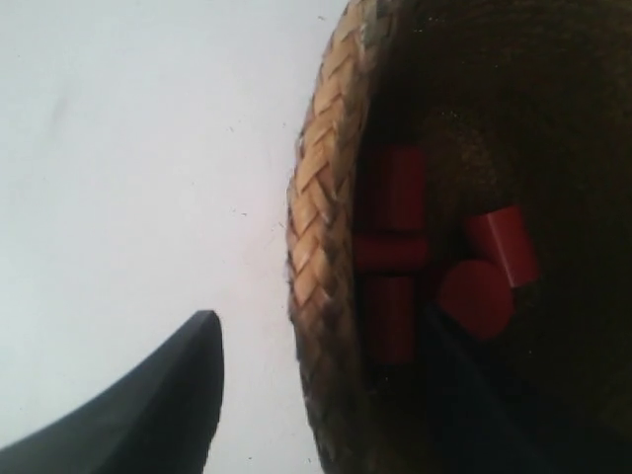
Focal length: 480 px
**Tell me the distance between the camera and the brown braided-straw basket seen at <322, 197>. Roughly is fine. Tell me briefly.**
Roughly 4 inches from the viewpoint.

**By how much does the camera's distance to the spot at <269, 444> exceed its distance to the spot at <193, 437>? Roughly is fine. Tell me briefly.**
9 inches more distance.

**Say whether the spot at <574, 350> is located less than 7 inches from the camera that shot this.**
No.

